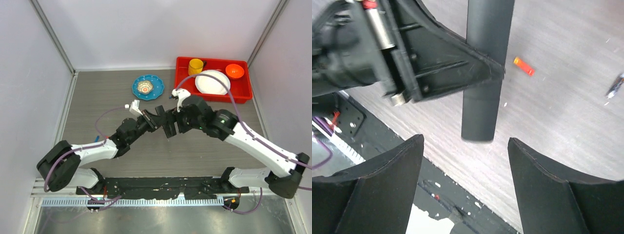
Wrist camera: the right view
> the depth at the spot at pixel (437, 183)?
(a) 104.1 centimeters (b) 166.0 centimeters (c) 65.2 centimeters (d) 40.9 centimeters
(d)
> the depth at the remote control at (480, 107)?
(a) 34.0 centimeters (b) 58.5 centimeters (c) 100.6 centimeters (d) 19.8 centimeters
(d)
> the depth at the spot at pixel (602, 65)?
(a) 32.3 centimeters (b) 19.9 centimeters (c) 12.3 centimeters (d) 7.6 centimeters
(a)
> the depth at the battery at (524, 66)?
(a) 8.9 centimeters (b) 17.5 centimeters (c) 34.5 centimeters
(c)
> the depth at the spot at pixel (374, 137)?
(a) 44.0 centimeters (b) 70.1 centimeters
(a)
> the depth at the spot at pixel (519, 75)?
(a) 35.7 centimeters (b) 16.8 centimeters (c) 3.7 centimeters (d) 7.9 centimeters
(a)
